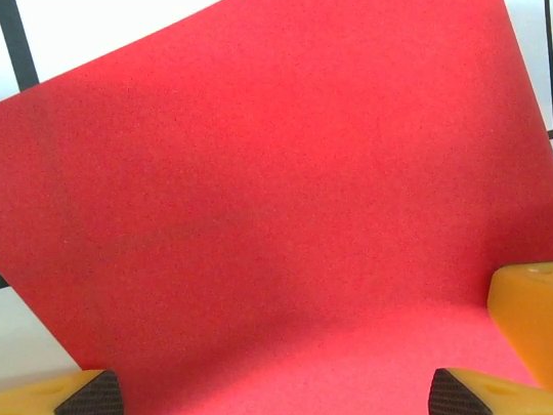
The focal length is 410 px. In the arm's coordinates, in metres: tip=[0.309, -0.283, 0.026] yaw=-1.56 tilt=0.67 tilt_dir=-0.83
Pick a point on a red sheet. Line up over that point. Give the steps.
Red sheet: at (257, 212)
Where the gripper would land: (242, 364)
Gap right in the image ≈ 0.004 m
Gap up in the image ≈ 0.041 m
Image right, in the arm's axes = (cos(yaw), sin(yaw)) = (cos(-1.56), sin(-1.56)) = (0.011, -1.000)
Image up, in the arm's axes = (-sin(yaw), cos(yaw)) = (1.000, 0.011)
Move = gap right * image right + gap up * image up = 0.004 * (0.011, -1.000) + 0.041 * (1.000, 0.011) = (0.041, -0.004) m
New position = tip + move = (0.309, -0.283) + (0.041, -0.004) = (0.350, -0.287) m
Distance to move = sqrt(0.041^2 + (-0.004)^2) = 0.041 m
Lined up already (within 0.02 m)? 0.041 >= 0.02, so no
